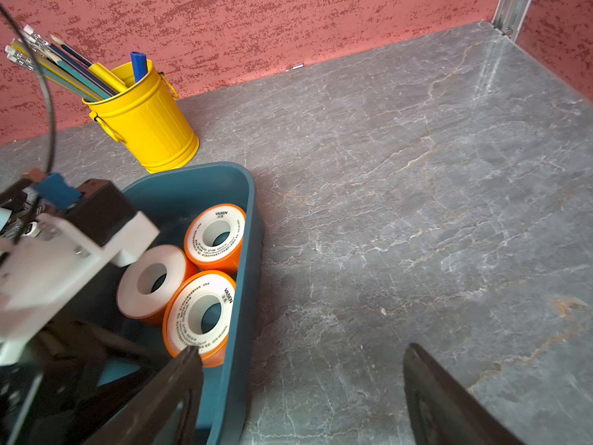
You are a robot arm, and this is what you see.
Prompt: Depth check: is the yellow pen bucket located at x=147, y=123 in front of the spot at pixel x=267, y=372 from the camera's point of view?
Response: No

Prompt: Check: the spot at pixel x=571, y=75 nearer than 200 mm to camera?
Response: No

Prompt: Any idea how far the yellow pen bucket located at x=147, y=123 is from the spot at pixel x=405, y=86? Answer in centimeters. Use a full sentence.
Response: The real-world distance between the yellow pen bucket located at x=147, y=123 and the spot at pixel x=405, y=86 is approximately 36.5 cm.

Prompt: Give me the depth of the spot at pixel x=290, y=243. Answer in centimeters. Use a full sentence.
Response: The spot at pixel x=290, y=243 is at a depth of 26.4 cm.

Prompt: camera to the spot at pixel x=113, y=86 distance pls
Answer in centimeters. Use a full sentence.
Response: From where the picture was taken, the spot at pixel x=113, y=86 is about 31.0 cm away.

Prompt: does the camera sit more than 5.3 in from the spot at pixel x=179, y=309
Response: Yes

